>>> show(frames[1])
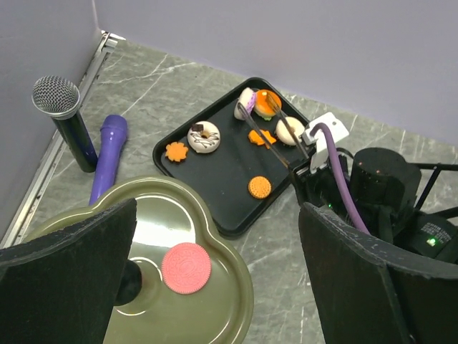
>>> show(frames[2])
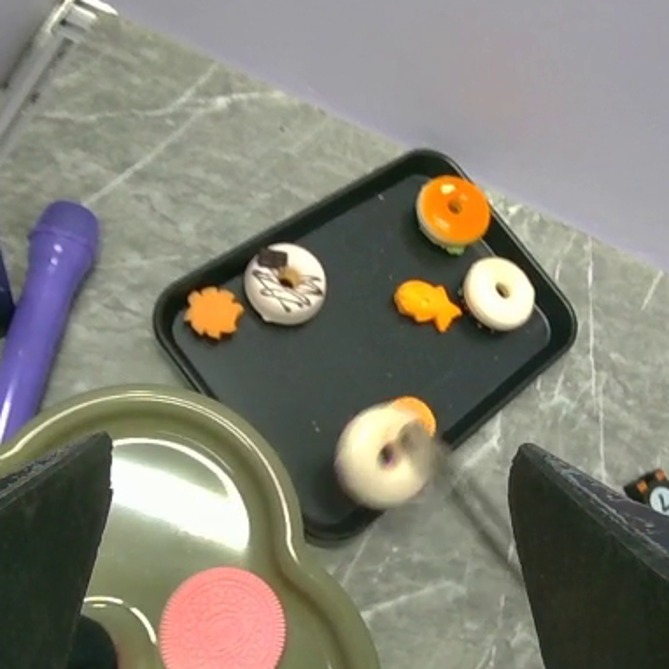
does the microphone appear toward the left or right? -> left
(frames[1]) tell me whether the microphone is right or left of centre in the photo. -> left
